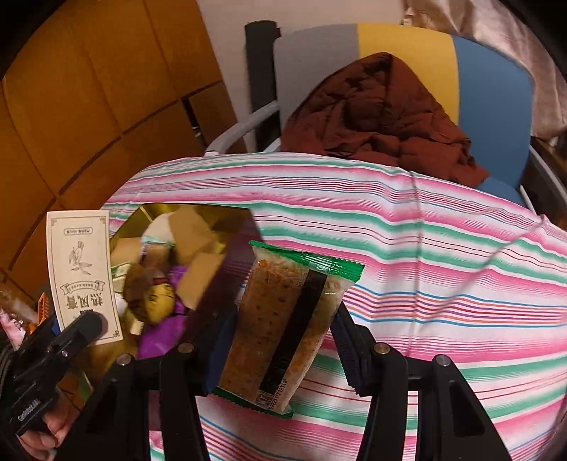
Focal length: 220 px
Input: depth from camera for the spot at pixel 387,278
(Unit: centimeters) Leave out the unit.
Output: 21.5
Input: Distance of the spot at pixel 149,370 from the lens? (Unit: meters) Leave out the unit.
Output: 0.064
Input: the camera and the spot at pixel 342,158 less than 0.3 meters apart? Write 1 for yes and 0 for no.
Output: 0
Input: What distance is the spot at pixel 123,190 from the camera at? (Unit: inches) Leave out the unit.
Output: 23.4
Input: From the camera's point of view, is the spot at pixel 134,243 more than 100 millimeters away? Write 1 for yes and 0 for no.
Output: 1
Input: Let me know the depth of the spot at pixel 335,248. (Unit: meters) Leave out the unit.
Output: 0.246
